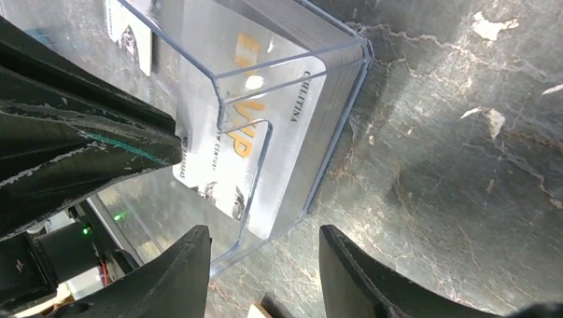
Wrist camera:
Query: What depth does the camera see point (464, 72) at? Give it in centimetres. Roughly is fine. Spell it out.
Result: eleven centimetres
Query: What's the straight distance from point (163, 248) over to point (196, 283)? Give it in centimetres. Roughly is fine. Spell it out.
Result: twenty-five centimetres
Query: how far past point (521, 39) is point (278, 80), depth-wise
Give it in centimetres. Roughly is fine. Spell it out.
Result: three centimetres
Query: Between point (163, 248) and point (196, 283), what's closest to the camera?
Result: point (196, 283)
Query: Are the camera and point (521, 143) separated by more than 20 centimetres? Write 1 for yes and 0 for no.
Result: 0
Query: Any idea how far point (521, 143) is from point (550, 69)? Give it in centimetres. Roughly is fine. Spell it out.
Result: two centimetres
